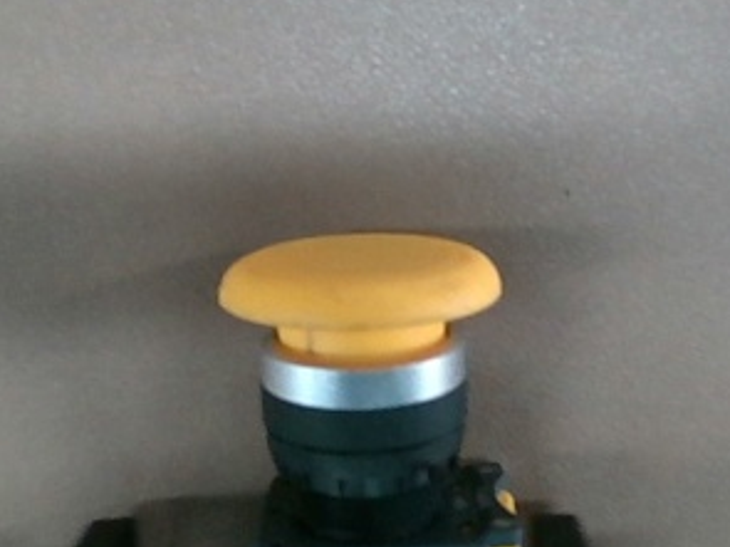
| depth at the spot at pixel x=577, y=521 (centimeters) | 15.6 |
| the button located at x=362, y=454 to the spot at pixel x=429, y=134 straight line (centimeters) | 4.8 |
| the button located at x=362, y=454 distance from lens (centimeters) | 13.5 |
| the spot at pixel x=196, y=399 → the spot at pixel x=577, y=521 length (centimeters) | 6.4 |
